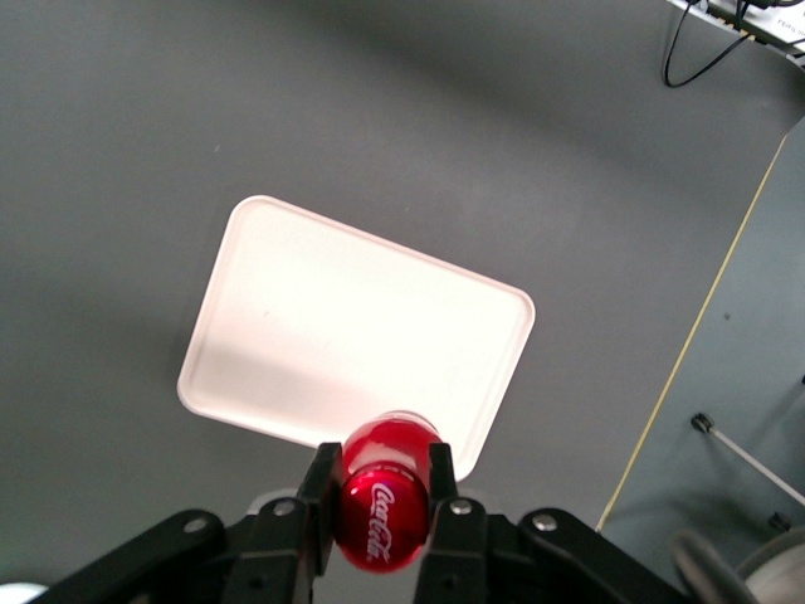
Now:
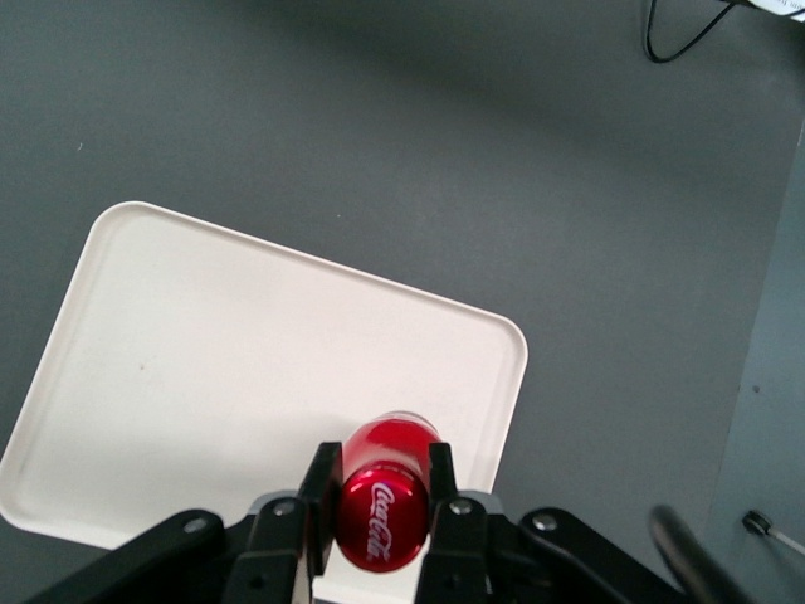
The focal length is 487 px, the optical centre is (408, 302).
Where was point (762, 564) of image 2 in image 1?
[699, 453]
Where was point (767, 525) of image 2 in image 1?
[710, 425]
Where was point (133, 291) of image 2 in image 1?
[259, 260]
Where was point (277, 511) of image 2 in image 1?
on the gripper
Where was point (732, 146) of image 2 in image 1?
[717, 160]
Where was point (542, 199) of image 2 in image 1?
[559, 200]
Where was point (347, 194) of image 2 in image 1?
[413, 192]
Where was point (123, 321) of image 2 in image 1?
[253, 281]
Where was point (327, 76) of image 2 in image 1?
[403, 93]
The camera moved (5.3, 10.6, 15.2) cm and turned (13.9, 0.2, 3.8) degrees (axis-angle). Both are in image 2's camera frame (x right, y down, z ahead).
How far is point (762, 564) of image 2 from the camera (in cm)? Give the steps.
Match in image 1: (699, 453)
Lens distortion: small
Without the rotation = (699, 453) rotated by (-13.9, -0.2, -3.8) degrees = (743, 572)
Disparity in x = 743 - 762 = -19 px
Pixels from centre = 743 - 408 = 335 px
Depth = (focal length × move right - pixels from centre × move ahead) / disparity = (487 × 5.3 - 335 × 15.2) / (-19) = (2581.1 - 5092) / (-19) = -2510.9 / (-19) = 132.2 cm
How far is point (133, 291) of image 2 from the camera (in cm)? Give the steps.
Match in image 1: (259, 260)
Lens distortion: small
Without the rotation = (259, 260) rotated by (-13.9, -0.2, -3.8) degrees = (257, 389)
Disparity in x = 257 - 133 = 124 px
Pixels from centre = 257 - 408 = -151 px
Depth = (focal length × move right - pixels from centre × move ahead) / disparity = (487 × 5.3 - (-151) × 15.2) / 124 = (2581.1 - (-2295.2)) / 124 = 4876.3 / 124 = 39.3 cm
